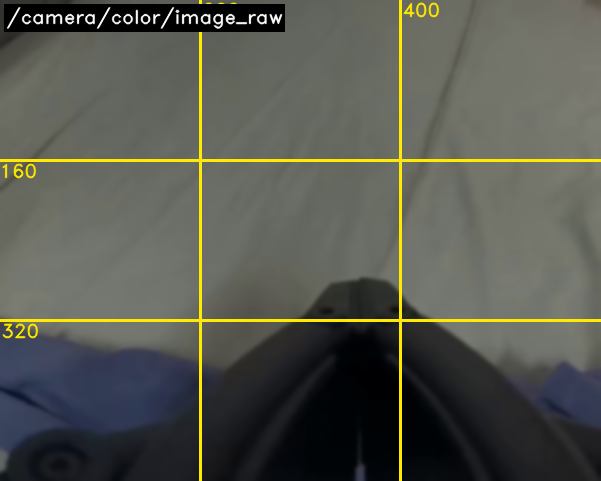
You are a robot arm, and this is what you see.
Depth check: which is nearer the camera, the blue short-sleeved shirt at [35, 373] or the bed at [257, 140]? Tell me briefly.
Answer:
Looks like the blue short-sleeved shirt.
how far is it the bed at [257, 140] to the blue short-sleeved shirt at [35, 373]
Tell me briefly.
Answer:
Somewhere around 13 inches.
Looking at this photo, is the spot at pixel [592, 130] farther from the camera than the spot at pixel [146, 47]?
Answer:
No
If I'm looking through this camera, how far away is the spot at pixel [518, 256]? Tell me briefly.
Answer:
I'd estimate 13 inches.
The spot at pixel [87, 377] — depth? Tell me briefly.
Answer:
12 inches, roughly.
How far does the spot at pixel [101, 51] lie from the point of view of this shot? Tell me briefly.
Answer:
The camera is 29 inches from the spot at pixel [101, 51].
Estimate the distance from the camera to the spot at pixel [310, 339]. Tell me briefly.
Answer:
It's roughly 4 inches from the lens.
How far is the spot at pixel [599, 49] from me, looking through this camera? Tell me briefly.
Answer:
It's about 21 inches away.
